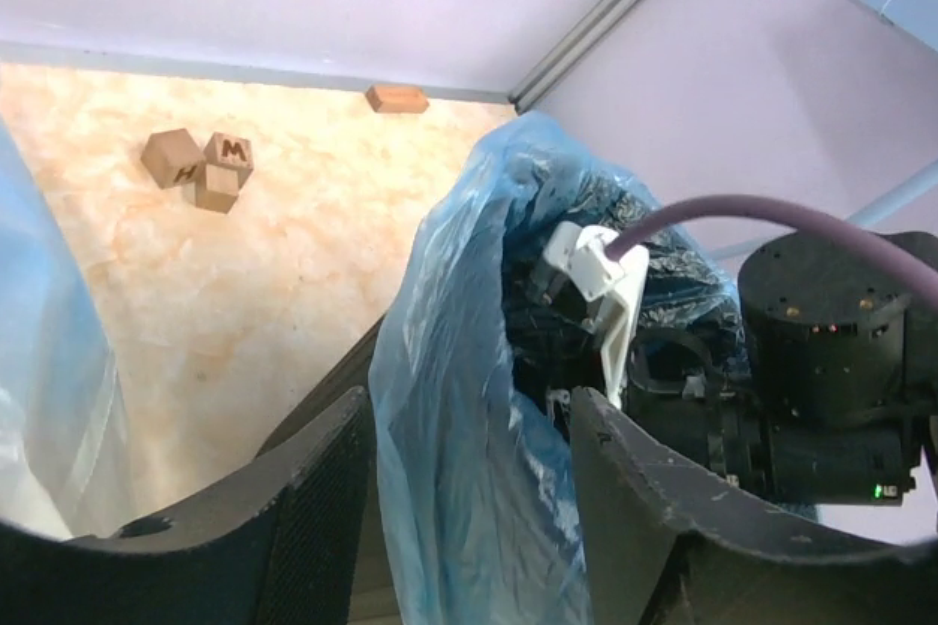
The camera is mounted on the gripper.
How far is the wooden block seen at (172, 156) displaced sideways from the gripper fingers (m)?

left 0.221

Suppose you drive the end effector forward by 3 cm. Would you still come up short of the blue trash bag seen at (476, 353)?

Yep.

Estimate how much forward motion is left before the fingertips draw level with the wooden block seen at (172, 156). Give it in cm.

31.7

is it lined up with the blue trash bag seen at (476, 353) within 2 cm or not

Nope.

